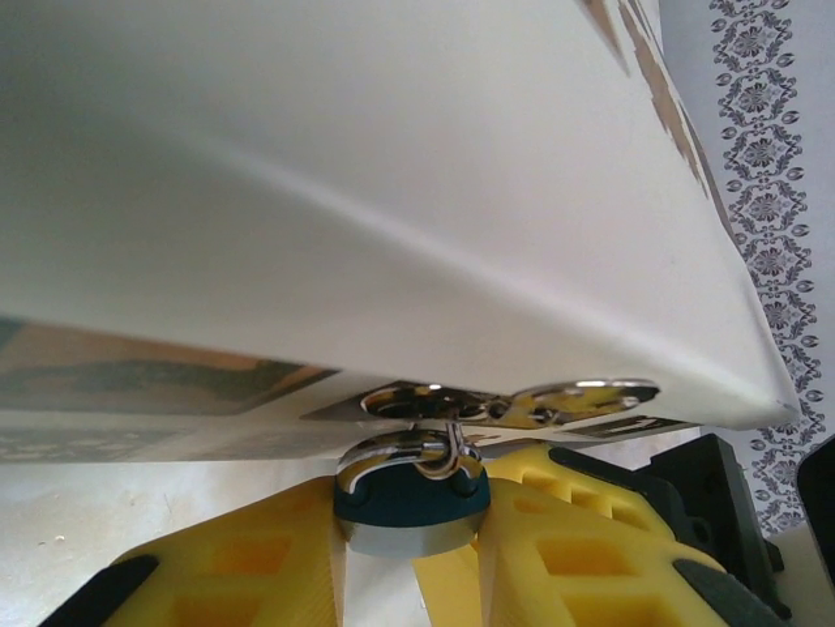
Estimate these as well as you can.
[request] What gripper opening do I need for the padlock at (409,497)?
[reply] 25 mm
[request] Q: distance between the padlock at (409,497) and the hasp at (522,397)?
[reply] 23 mm
